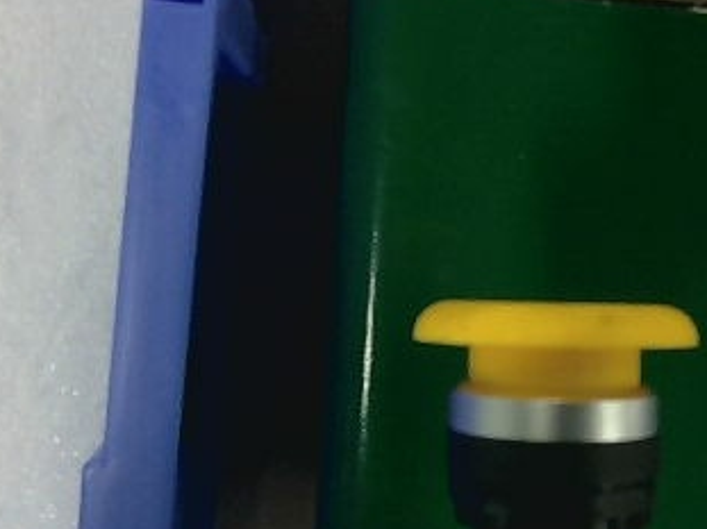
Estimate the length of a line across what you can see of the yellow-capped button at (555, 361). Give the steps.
Physical size ≈ 1.3 cm
Opposite edges: (555, 398), (557, 303)
Size in the image = √((557 - 555)² + (398 - 303)²) = 95 px
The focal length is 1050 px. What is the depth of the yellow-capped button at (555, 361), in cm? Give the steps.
Distance = focal length · physical size / size in the image = 1050 · 1.3 / 95 = 14.4 cm
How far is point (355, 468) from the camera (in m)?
0.247
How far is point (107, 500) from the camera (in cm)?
17.2
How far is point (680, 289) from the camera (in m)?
0.254
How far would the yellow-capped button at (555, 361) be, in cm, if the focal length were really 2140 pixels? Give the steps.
Distance = focal length · physical size / size in the image = 2140 · 1.3 / 95 = 29.3 cm
